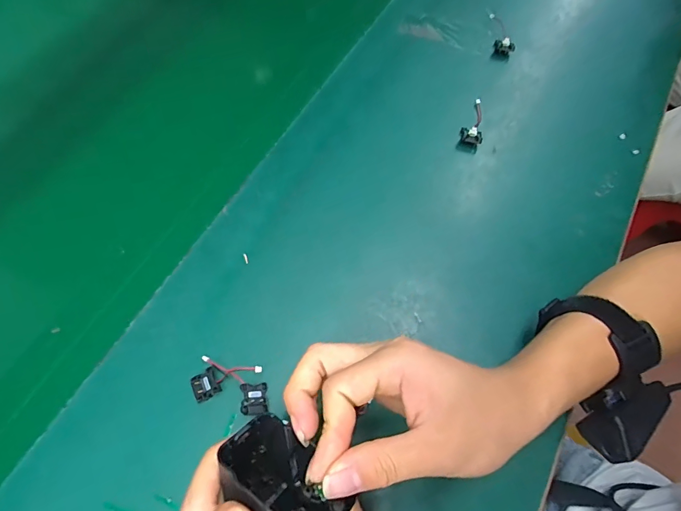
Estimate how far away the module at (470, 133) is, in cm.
42.9
